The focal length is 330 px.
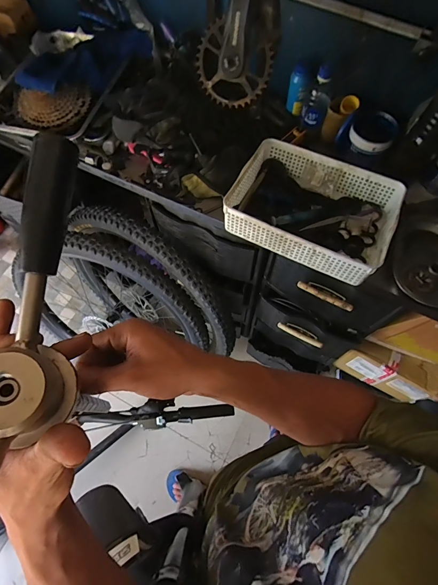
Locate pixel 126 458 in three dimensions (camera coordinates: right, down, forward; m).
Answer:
(-0.367, 0.657, 1.291)

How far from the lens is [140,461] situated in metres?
1.298

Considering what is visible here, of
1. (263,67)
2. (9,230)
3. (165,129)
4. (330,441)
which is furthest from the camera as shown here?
(9,230)

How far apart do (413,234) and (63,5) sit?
1.144 metres

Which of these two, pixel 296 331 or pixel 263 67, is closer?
pixel 263 67

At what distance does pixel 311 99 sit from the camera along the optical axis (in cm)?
78.6

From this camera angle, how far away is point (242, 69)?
0.578 meters

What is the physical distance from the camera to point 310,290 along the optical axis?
0.799 meters

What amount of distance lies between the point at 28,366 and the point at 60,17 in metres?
1.230

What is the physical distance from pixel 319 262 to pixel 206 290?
368 mm

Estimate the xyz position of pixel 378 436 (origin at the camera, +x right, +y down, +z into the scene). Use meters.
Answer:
(0.166, 0.150, 0.340)

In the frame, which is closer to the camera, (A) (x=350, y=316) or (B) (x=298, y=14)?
(B) (x=298, y=14)

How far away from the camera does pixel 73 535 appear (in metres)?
0.261

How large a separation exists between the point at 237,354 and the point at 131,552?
1079 mm

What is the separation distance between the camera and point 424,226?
73.2 cm

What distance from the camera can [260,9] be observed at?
52.0 cm

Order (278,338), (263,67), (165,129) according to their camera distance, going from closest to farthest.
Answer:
(263,67), (165,129), (278,338)

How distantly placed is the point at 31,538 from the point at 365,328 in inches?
33.24

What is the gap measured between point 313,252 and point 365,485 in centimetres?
44.4

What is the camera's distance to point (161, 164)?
80.3cm

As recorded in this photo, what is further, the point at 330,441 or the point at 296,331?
the point at 296,331

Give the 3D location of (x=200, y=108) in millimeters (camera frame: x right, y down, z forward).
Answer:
(-49, -477, 845)

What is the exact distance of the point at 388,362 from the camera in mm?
1031
